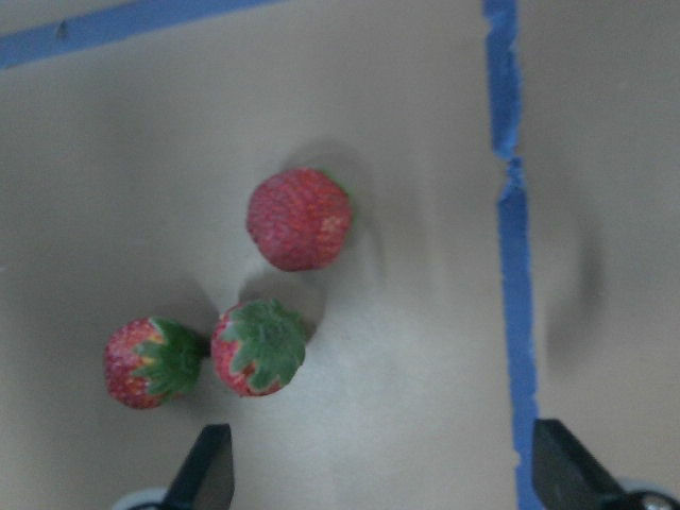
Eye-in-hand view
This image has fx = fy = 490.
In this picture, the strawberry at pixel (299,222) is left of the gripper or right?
left
